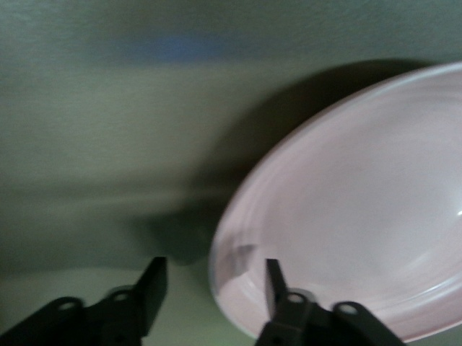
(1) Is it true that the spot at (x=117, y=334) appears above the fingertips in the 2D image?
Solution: No.
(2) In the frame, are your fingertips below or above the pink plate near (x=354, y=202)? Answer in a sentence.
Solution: The fingertips appear below the pink plate near (x=354, y=202) in the frame.
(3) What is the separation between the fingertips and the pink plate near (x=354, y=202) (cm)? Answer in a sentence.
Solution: The pink plate near (x=354, y=202) sits 9.1 cm from the gripper's fingertips.
